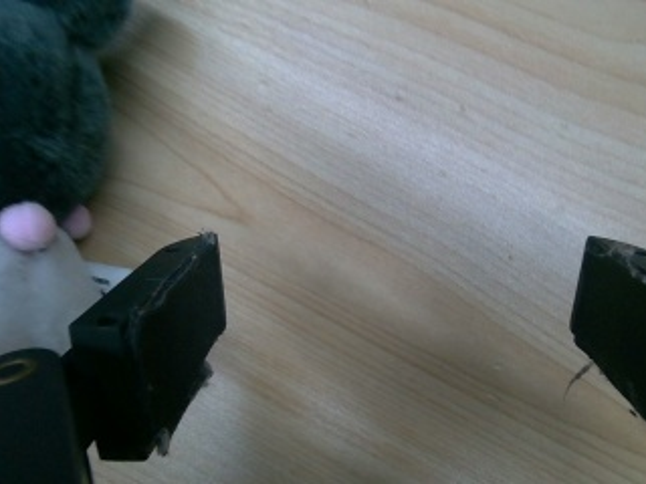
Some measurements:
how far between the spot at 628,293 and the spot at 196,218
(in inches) The distance is about 4.3 inches.
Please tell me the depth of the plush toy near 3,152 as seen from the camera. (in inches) 3.6 inches from the camera.
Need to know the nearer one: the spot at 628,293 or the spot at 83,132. Pretty sure it's the spot at 628,293.
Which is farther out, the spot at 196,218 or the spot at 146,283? The spot at 196,218 is deeper.
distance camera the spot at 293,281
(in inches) Roughly 5.0 inches from the viewpoint.
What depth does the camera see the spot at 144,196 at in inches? That's 5.2 inches.
